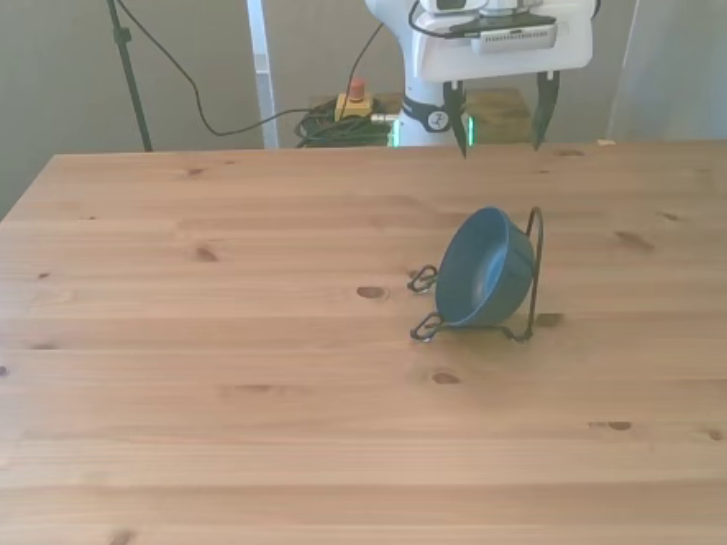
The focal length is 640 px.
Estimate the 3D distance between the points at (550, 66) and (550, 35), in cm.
3.5
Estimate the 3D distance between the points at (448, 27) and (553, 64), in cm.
12.7
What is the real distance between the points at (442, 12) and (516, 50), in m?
0.097
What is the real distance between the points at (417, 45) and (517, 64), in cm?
11.4
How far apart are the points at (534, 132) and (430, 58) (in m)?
0.161
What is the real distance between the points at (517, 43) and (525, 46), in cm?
1.0
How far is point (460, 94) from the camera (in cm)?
73.2
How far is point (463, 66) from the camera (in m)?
0.710
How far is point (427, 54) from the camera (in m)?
0.704
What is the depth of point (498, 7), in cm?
65.8
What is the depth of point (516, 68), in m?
0.710
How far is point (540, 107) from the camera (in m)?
0.739
